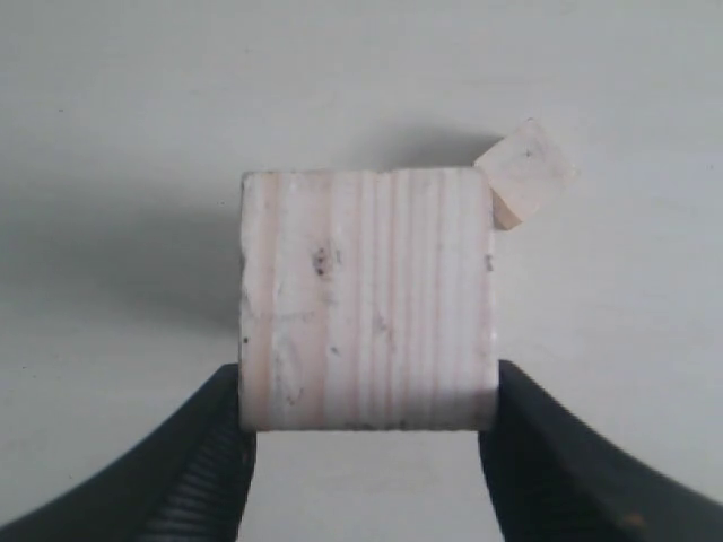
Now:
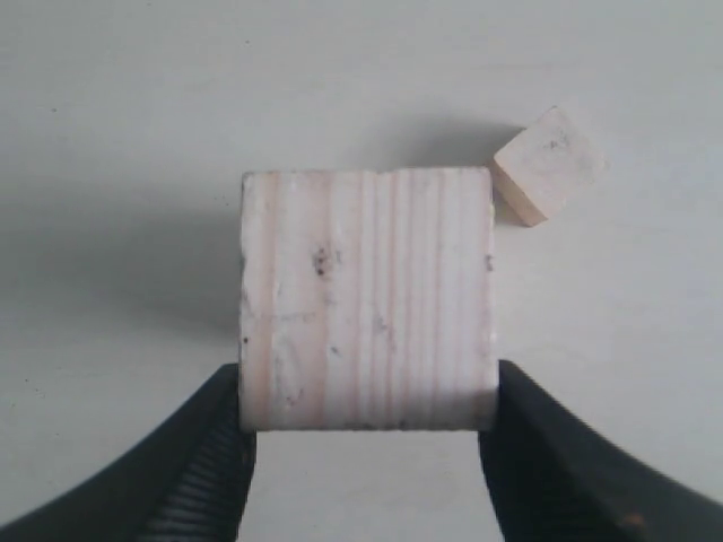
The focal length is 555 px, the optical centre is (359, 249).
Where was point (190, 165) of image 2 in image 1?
[189, 165]
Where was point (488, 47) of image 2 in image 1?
[471, 62]
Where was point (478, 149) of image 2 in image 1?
[462, 156]
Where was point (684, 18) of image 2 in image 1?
[652, 39]
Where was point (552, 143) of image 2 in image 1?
[528, 153]
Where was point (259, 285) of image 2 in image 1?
moved
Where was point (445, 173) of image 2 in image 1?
moved
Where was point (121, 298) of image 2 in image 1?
[120, 290]
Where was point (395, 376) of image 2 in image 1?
moved
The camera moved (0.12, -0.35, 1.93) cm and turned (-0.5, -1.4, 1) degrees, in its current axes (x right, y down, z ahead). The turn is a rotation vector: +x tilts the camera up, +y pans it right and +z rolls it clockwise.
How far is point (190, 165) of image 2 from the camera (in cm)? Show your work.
In image 1: (189, 165)
Lens distortion: small
Corrected for the turn = (189, 165) rotated by (0.5, 1.4, -1) degrees = (202, 164)
Parallax in x = 202 - 190 = 12 px
Pixels from centre = 202 - 359 = -157 px
Depth = (focal length * move right - pixels from centre * move ahead) / parallax = (555 * 0.12 - (-157) * 1.93) / 12 = (66.6 - (-303.01)) / 12 = 369.61 / 12 = 30.8 cm
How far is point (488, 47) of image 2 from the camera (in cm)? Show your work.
In image 1: (471, 62)
Lens distortion: small
Corrected for the turn = (471, 62) rotated by (0.5, 1.4, -1) degrees = (482, 54)
Parallax in y = 54 - 47 = 7 px, too small to triangulate
Estimated depth ~ 30.4 cm
